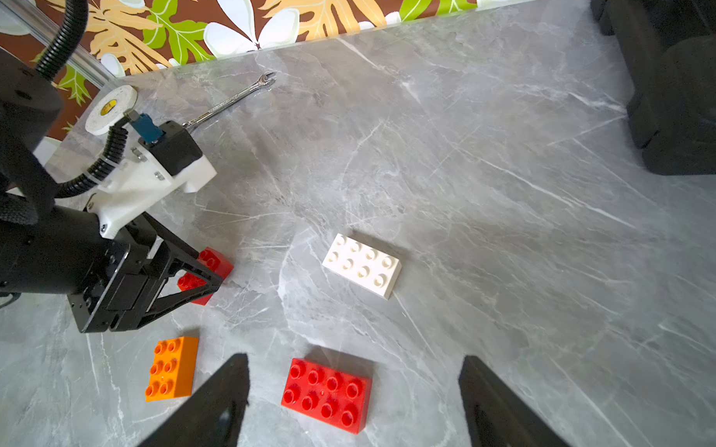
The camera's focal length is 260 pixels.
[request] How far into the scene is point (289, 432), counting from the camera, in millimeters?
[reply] Somewhere near 211 millimeters.
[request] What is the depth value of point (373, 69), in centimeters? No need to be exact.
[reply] About 36 centimeters.
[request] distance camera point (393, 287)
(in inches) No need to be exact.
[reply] Roughly 9 inches from the viewpoint.
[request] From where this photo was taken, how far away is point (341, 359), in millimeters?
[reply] Maybe 222 millimeters.
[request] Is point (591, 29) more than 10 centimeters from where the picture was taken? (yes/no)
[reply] Yes
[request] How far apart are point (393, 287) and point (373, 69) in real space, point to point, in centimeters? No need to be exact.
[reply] About 28 centimeters apart.
